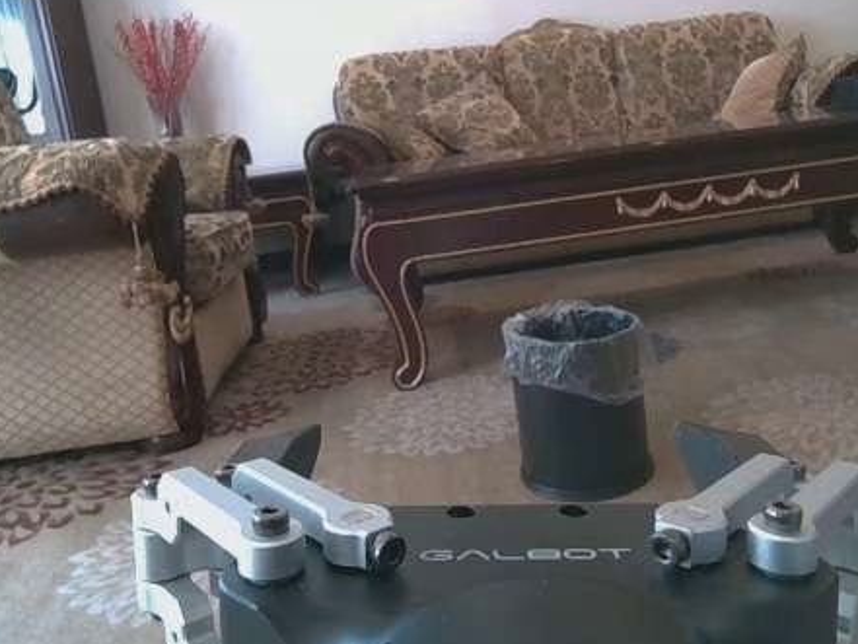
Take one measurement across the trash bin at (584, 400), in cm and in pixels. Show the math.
Real size ≈ 20.0 cm
Edges: (516, 406), (642, 395)
Size in pixels = √((642 − 516)² + (406 − 395)²) = 126 px
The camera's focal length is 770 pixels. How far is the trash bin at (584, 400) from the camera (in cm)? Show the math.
Depth = focal length × real size ÷ size in pixels = 770 × 20.0 ÷ 126 = 122.2 cm
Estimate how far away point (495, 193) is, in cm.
177.9
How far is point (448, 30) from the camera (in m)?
3.72
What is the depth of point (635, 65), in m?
3.50
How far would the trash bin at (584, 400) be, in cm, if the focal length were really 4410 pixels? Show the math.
Depth = focal length × real size ÷ size in pixels = 4410 × 20.0 ÷ 126 = 700.0 cm
